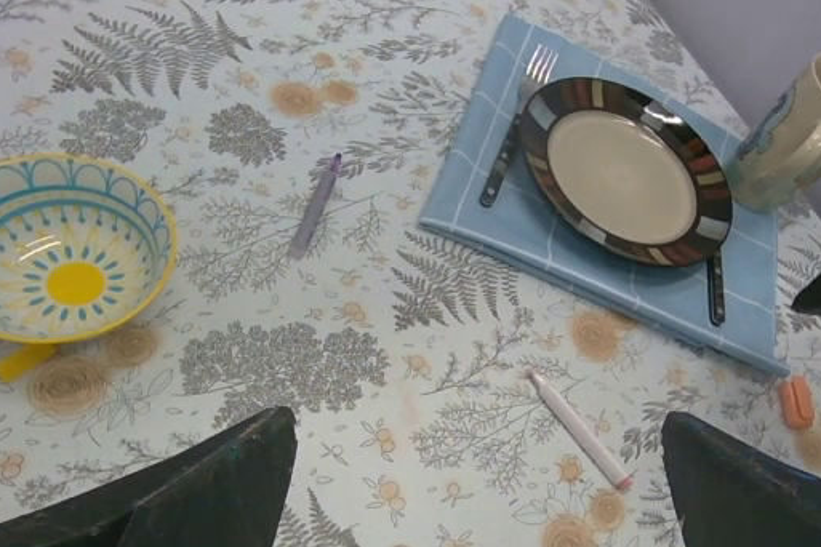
Operator: To carry the white pen at (554, 400) over to the purple-grey pen at (320, 199), should the arm head toward the right side of the frame?
Robot: no
Operator: Cutting a strip off one side of this photo to lose the white pen at (554, 400) but keep the purple-grey pen at (320, 199), which side should I cut, right or left?
Robot: right
